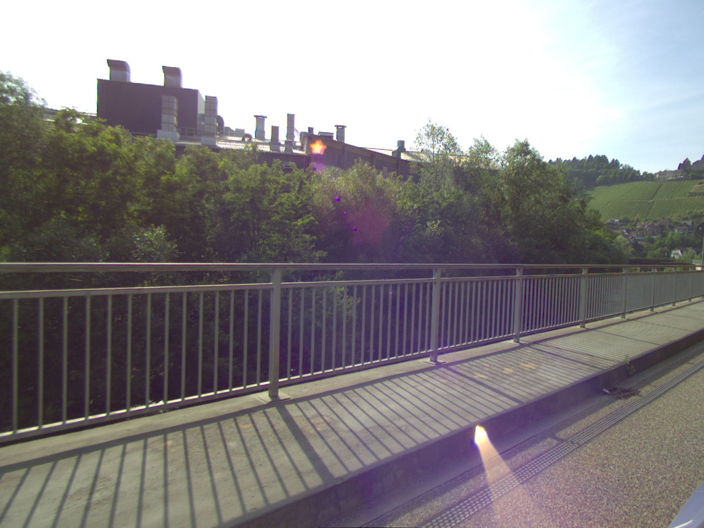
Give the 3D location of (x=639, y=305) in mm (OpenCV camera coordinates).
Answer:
(7052, 979, 10377)

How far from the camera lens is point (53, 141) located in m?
17.7

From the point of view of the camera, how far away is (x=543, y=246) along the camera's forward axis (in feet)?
127

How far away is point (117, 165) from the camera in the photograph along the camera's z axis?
21.2m

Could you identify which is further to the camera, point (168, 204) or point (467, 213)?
point (467, 213)

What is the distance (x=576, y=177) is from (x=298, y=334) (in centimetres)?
3991

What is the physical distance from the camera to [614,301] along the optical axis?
9.21 meters

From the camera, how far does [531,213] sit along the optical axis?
132 ft

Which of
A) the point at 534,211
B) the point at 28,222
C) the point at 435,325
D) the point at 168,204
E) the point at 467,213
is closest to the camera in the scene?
the point at 28,222

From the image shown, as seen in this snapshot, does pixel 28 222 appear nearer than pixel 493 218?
Yes

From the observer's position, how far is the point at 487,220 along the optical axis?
4089 cm

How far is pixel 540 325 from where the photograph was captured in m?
7.17

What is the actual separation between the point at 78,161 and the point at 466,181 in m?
31.2

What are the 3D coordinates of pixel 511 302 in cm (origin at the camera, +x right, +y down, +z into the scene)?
(244, 57, 654)

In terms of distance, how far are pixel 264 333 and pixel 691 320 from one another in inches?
588

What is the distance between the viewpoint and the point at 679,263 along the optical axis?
12548 mm

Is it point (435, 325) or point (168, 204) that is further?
point (435, 325)

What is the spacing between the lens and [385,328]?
25.6 meters

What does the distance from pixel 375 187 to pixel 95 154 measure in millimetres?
18744

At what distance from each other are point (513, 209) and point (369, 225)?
19.9m

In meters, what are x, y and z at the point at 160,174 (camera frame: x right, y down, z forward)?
(-10.01, -4.49, 23.33)

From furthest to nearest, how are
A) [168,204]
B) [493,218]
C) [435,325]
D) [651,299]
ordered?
[493,218]
[435,325]
[168,204]
[651,299]

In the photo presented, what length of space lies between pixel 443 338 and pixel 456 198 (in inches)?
452
